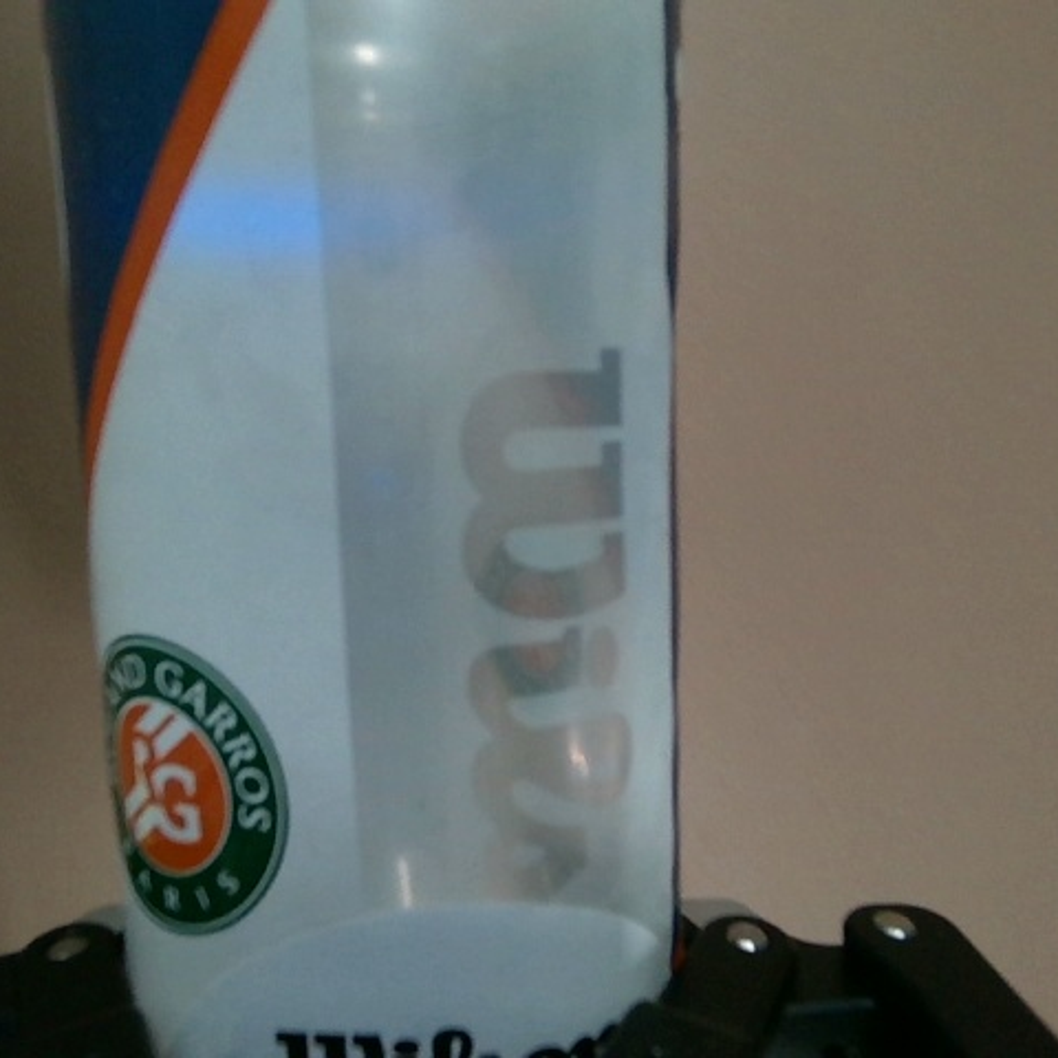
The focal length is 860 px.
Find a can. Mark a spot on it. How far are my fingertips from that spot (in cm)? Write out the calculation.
Where the fingertips would meet: at (427, 843), depth ~ 16.4 cm
Can: at (369, 225), depth ~ 7.6 cm
Ahead = object depth - fingertip depth = 7.6 - 16.4 = -8.8 cm
Right of the fingertips ~ 0.1 cm
Down from the fingertips ~ -8.7 cm
Distance = sqrt(ahead**2 + right**2 + down**2) = sqrt((-8.8)**2 + 0.1**2 + (-8.7)**2) = 12.4 cm
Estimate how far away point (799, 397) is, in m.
0.227
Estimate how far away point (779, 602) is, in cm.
22.7
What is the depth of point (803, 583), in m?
0.227
